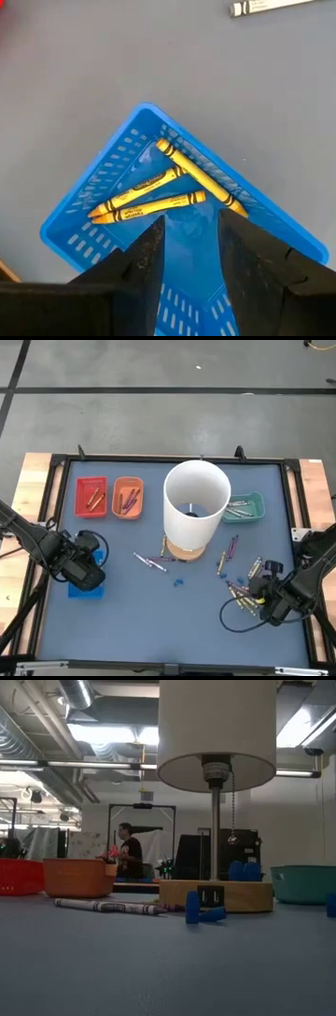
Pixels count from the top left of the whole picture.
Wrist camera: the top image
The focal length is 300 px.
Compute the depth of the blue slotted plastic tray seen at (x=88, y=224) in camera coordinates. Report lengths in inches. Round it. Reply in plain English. In this image, the depth of the blue slotted plastic tray seen at (x=88, y=224) is roughly 9 in.
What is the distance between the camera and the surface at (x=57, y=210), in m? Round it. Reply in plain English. The range from the camera to the surface at (x=57, y=210) is 0.19 m.
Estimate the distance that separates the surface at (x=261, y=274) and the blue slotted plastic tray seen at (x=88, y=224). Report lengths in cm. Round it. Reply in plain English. distance from the surface at (x=261, y=274) to the blue slotted plastic tray seen at (x=88, y=224) is roughly 19 cm
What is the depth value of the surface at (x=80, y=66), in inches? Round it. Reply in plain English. From the lens, the surface at (x=80, y=66) is about 9 in away.
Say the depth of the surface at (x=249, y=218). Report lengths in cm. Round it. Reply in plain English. The surface at (x=249, y=218) is at a depth of 25 cm.
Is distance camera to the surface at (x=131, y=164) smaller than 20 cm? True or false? false
